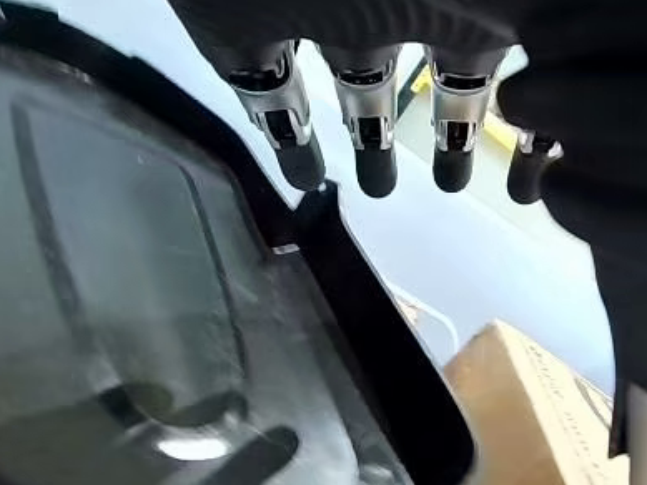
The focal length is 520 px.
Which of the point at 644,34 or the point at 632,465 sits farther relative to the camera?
the point at 632,465

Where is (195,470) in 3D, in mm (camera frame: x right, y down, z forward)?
(-34, 61, 139)

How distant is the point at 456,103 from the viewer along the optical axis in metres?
0.180

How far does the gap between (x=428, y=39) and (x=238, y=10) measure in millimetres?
31

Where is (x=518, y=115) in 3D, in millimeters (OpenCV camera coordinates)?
(26, -17, 68)

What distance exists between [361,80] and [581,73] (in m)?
0.121

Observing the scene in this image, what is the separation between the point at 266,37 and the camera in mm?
100

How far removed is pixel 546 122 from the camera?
6.3 cm

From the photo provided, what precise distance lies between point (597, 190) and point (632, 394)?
0.033 metres

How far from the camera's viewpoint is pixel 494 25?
71 millimetres

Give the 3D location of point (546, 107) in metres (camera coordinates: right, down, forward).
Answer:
(0.027, -0.016, 0.062)

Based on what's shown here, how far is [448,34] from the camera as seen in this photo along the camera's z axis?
0.285 ft

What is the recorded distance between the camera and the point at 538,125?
6.5 cm

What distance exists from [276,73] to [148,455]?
10.9cm

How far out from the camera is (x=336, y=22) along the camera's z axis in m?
0.089

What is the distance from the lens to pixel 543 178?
70 millimetres

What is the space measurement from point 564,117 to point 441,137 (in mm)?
142

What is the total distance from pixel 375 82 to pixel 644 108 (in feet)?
0.429

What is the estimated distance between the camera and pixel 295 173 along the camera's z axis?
207mm
